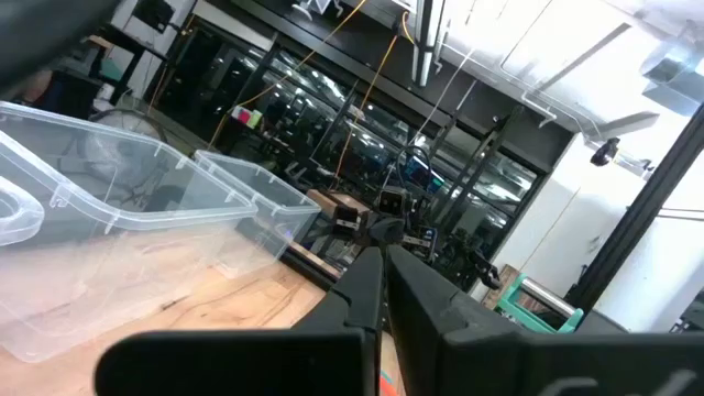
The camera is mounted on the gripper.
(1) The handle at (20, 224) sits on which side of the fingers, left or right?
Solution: left
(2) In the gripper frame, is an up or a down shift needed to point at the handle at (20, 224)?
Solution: down
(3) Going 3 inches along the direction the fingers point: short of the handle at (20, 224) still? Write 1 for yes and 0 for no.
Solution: 1
